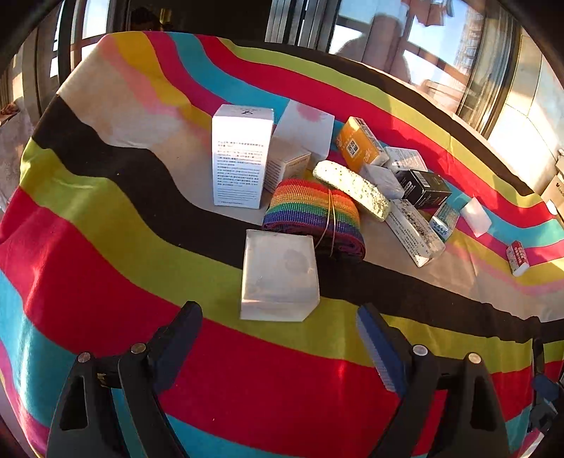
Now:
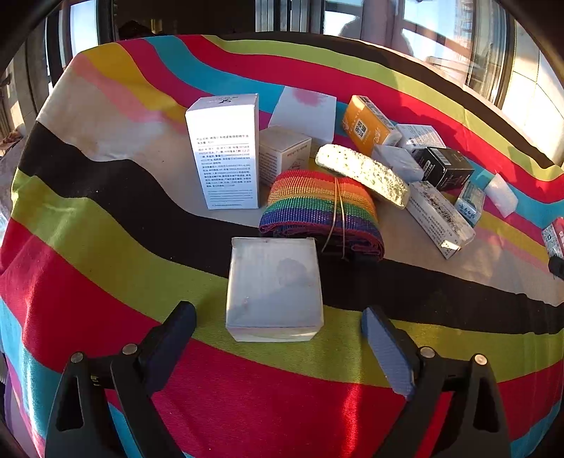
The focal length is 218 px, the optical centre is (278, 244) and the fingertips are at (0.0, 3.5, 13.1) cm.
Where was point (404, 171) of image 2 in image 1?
[387, 189]
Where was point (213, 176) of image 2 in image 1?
[225, 176]
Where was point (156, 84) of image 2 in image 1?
[172, 79]
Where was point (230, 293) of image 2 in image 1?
[246, 274]
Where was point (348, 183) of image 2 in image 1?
[339, 195]
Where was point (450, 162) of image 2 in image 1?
[429, 185]
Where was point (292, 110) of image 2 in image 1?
[294, 123]
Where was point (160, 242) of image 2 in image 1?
[170, 229]
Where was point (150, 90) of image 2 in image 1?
[167, 85]
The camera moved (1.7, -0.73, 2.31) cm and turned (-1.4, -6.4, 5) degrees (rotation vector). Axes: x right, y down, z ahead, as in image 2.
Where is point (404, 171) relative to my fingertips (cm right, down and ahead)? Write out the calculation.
Same point in image 1: (387, 189)
Lens distortion: too large to triangulate
Depth by eye: about 16.2 cm
Right of the camera: about 11.2 cm
Down from the camera: about -6.5 cm
From the fingertips = (right, down, depth) - fingertips = (11.2, -6.5, 16.2) - (0.0, 3.5, 13.1) = (11.2, -10.0, 3.1) cm
Would closing now pinch that exact spot? no
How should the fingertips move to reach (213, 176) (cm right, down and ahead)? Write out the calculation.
Same point in image 1: (225, 176)
Lens distortion: small
Without the rotation = (225, 176) rotated by (1.4, 6.4, -5) degrees = (244, 175)
Shift in x = 244 - 213 = 31 px
Pixels from centre = 244 - 278 = -34 px
Depth = (focal length * move right - pixels from centre * move ahead) / shift = (218 * 1.7 - (-34) * 2.31) / 31 = (370.6 - (-78.54)) / 31 = 449.14 / 31 = 14.5 cm
Right of the camera: about -4.6 cm
Down from the camera: about -4.8 cm
From the fingertips = (right, down, depth) - fingertips = (-4.6, -4.8, 14.5) - (0.0, 3.5, 13.1) = (-4.6, -8.3, 1.4) cm
Would closing now pinch that exact spot? no
